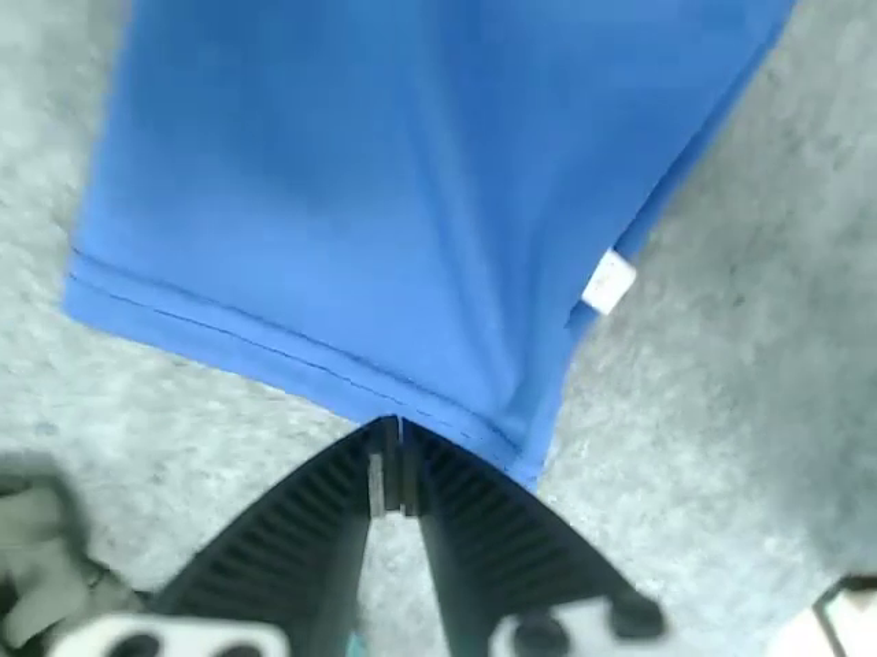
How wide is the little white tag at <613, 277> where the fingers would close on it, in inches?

0.6 inches

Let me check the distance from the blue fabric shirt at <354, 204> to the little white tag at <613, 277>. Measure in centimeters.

7.7 centimeters

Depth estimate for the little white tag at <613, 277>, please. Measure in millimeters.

180 millimeters

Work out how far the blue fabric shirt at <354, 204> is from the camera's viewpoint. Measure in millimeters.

168 millimeters

